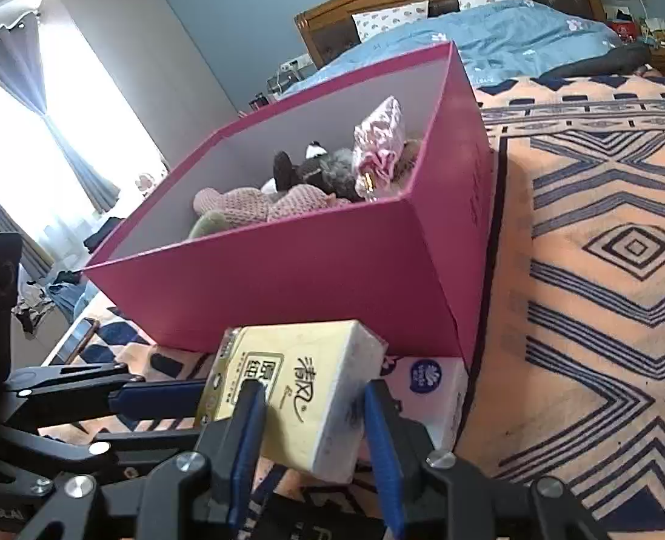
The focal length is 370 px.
Is the spot at pixel (19, 441) nearer the camera than the spot at pixel (42, 136) is? (Y/N)
=> Y
Judging from the image, how far is the spot at pixel (182, 143) from the spot at pixel (19, 441)?
=> 2.72 meters
how far away is the spot at pixel (87, 477) from the camera in this shot
=> 0.06 meters
Can you estimate how far the spot at pixel (194, 233) is from the spot at pixel (90, 144)?
=> 2.54 meters
At what distance from the camera does the spot at pixel (182, 143) appear?
=> 2.44 meters
